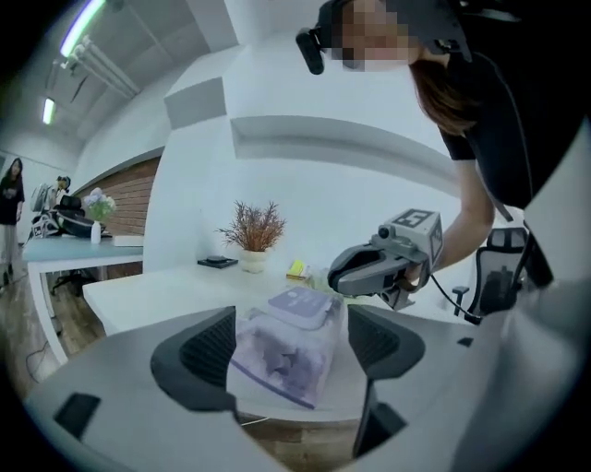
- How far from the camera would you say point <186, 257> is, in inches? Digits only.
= 19.6
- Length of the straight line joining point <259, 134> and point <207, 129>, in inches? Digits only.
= 11.1
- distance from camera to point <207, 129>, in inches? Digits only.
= 20.3
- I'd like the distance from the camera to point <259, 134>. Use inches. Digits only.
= 26.0
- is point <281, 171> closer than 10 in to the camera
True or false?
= False.
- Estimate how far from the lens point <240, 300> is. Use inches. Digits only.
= 11.0
